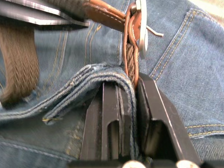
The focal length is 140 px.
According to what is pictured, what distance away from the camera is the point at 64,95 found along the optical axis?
0.283 ft

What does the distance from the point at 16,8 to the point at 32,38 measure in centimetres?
2.2

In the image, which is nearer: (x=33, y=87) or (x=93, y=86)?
(x=93, y=86)

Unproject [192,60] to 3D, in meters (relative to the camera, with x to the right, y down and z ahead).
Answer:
(0.083, -0.025, 0.145)

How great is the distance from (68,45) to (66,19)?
0.272 feet

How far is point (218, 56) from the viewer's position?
5.91 inches

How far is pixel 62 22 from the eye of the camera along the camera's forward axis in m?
0.093

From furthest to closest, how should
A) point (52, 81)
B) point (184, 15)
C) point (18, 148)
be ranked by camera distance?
1. point (184, 15)
2. point (52, 81)
3. point (18, 148)

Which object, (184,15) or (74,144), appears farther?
(184,15)

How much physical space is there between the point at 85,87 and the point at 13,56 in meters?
0.062

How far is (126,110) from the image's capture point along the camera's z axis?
0.061m

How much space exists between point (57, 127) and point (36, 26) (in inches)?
2.68

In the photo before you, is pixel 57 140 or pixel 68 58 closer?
pixel 57 140

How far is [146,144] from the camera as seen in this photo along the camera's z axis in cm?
6.2

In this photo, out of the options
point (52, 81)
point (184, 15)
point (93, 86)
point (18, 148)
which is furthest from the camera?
point (184, 15)

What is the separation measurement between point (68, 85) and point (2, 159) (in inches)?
2.75

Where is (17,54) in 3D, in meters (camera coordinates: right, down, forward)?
(-0.065, -0.020, 0.097)

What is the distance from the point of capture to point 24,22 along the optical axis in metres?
0.086

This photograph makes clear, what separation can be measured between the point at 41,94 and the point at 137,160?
0.312ft

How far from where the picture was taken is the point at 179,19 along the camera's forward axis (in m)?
0.184

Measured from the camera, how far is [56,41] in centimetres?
17.8

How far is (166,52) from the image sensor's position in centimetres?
15.1

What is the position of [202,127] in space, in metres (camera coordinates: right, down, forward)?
(0.062, 0.030, 0.098)
